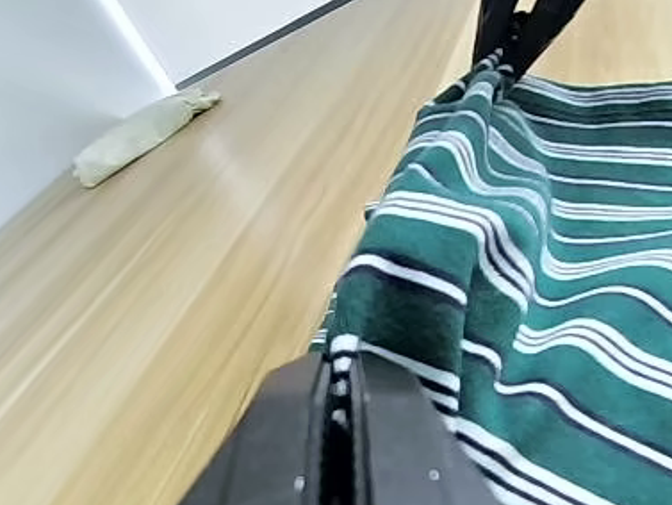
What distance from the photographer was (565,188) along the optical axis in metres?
0.188

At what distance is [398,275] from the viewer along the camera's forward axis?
0.102m

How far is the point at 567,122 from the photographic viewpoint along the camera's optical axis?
0.701 feet

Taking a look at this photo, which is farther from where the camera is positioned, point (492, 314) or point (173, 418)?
point (173, 418)

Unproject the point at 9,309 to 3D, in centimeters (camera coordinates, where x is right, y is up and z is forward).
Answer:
(-30.4, -5.4, 49.7)

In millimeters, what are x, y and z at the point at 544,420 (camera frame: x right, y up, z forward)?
(44, -35, 111)

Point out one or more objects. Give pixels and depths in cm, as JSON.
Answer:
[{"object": "striped T-shirt", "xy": [608, 288], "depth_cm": 14.2}]

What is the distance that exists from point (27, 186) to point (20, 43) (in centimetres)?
21.5

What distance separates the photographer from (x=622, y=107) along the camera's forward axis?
0.694ft

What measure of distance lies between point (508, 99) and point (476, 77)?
1.5cm

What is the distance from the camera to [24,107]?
0.828 m

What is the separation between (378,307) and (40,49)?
3.115 ft

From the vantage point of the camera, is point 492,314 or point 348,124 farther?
point 348,124

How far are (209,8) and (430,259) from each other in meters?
0.917

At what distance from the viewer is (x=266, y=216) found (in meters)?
0.394

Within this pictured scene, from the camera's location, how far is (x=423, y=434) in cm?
6.9

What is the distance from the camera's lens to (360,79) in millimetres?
543
